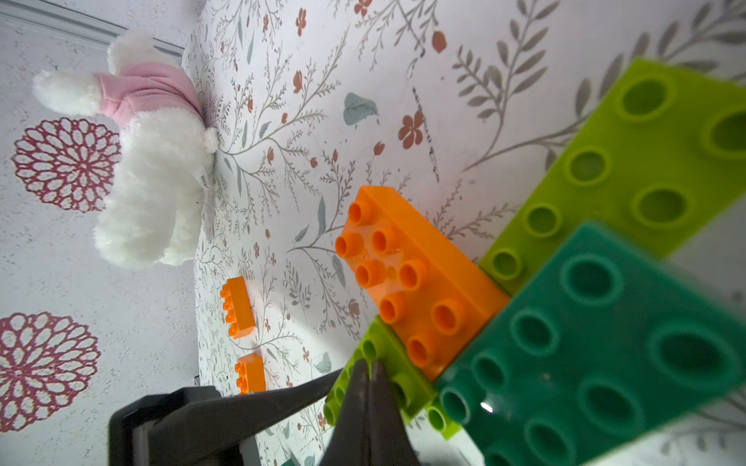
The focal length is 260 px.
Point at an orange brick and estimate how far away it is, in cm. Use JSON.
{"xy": [436, 298], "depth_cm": 8.0}
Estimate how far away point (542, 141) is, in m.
0.09
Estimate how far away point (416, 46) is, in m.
0.13
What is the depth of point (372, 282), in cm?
9.6
